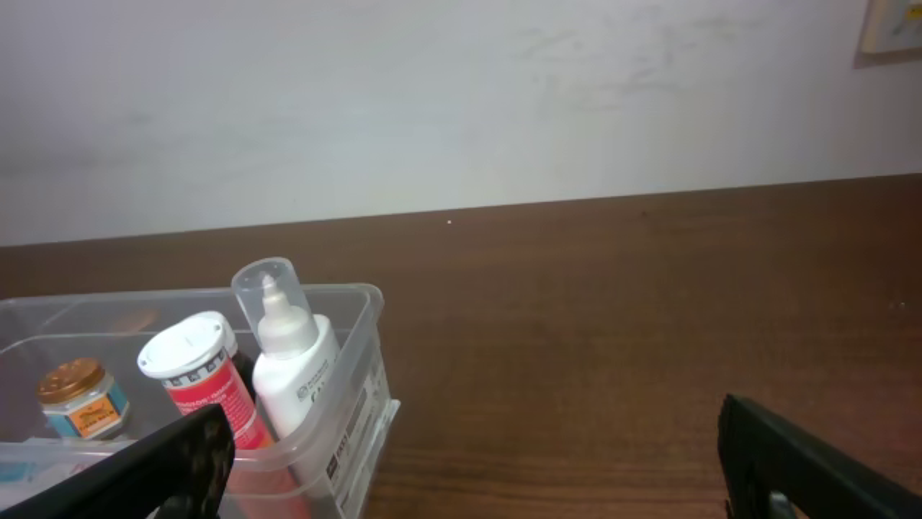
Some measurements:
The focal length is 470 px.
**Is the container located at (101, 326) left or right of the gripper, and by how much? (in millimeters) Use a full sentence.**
The lateral move that lines the hand up with the container located at (101, 326) is 267 millimeters to the left.

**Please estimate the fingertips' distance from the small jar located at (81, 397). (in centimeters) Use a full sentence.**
The distance separating the small jar located at (81, 397) from the fingertips is 36.8 centimeters.

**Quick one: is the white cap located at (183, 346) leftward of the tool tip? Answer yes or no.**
Yes

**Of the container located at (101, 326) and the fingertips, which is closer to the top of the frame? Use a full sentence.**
The container located at (101, 326) is closer to the top edge than the fingertips.

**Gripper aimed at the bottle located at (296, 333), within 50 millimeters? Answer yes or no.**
No

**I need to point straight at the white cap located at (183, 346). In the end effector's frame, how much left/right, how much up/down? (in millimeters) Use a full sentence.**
In the gripper's own frame, pointing the fingers straight at the white cap located at (183, 346) calls for a shift of 117 millimeters to the left and 46 millimeters down.

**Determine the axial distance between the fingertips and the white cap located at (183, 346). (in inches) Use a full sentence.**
For the fingertips to be even with the white cap located at (183, 346), the arm must advance 3.6 inches.

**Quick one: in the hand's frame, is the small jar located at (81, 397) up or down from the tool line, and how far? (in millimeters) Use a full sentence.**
The gripper's vertical error to the small jar located at (81, 397), expressed in its own frame, is 159 millimeters down.

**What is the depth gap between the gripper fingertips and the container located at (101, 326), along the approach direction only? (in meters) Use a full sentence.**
Along where the gripper points, the separation between its tips and the container located at (101, 326) is 0.219 meters.

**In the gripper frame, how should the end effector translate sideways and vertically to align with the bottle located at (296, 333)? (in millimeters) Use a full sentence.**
The sideways and vertical offset from the gripper's axis to the bottle located at (296, 333) is 85 millimeters to the left and 66 millimeters down.

